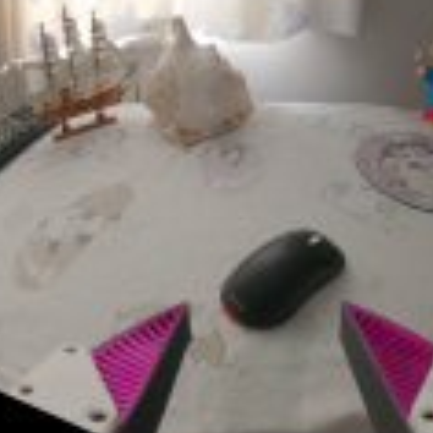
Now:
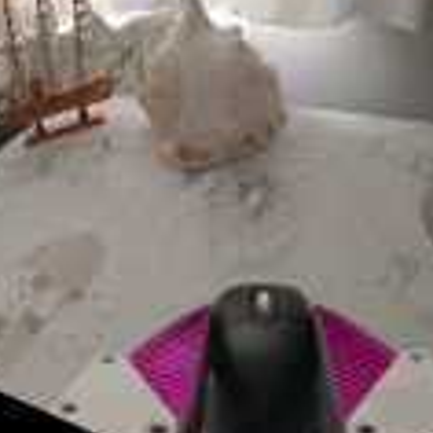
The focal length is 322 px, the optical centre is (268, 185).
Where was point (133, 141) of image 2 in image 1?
[142, 130]
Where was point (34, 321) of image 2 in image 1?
[85, 237]
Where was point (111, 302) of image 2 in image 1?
[142, 217]
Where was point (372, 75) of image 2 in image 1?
[324, 75]
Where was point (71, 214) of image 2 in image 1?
[104, 175]
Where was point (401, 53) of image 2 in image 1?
[347, 54]
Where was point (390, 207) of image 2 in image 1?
[329, 156]
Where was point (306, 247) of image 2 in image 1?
[268, 179]
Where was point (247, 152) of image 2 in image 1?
[226, 130]
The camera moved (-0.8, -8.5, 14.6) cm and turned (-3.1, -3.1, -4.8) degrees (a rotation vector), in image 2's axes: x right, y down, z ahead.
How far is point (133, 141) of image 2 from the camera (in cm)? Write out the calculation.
Match in image 1: (142, 130)
Lens distortion: too large to triangulate
Estimated depth ≈ 38.5 cm
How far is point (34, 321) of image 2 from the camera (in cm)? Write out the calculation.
Match in image 1: (85, 237)
Lens distortion: too large to triangulate
Estimated depth ≈ 18.6 cm
